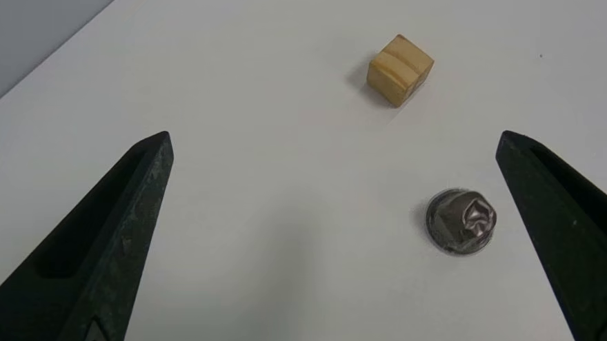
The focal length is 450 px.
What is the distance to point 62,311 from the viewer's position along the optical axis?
68 millimetres

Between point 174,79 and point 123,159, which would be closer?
point 123,159

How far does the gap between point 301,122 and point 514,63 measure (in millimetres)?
131

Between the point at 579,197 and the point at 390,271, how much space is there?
149 mm

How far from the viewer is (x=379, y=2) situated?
277 mm

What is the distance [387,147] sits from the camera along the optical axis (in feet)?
0.829

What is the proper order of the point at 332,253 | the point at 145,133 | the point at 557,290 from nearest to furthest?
the point at 557,290 → the point at 332,253 → the point at 145,133

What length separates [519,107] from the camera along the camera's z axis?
10.01 inches

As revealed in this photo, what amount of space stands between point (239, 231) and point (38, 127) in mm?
143

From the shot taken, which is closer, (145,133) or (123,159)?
(123,159)

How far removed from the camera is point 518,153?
4.37 inches

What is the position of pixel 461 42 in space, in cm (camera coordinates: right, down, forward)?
(9.5, -7.8, 26.6)

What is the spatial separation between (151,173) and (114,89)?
0.638 feet

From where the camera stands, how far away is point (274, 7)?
28.0cm

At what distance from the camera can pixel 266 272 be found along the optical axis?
239 mm

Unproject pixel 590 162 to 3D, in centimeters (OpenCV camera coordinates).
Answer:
(15.7, -0.4, 24.4)

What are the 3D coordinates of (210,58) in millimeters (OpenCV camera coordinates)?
(-58, -70, 274)

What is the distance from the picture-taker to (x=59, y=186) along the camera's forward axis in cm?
25.8

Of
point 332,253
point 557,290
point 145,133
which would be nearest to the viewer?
point 557,290

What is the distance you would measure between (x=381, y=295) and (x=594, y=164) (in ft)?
0.451

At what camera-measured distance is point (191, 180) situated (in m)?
0.254

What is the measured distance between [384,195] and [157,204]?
0.520ft
